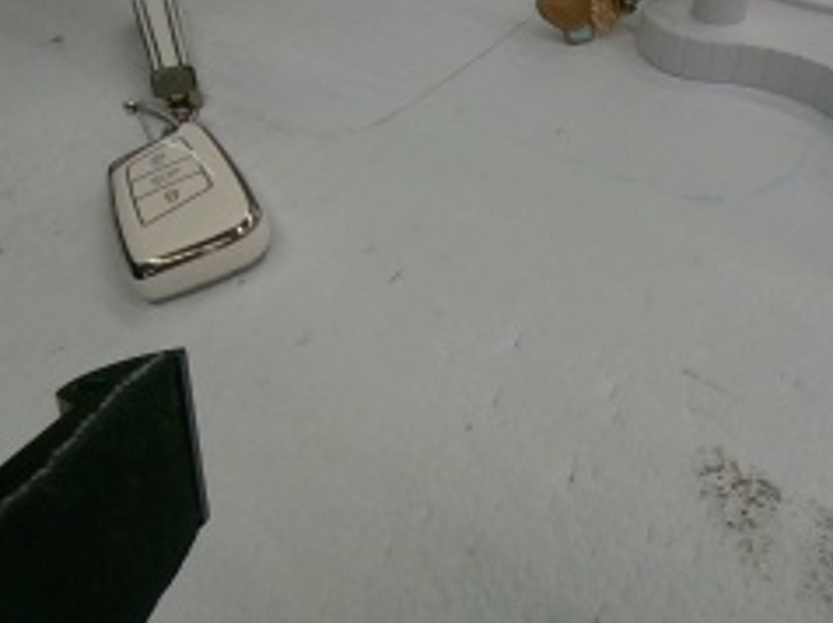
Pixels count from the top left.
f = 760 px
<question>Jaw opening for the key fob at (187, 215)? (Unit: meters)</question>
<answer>0.037 m</answer>
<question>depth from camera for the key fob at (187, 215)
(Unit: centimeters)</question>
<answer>21.3 cm</answer>
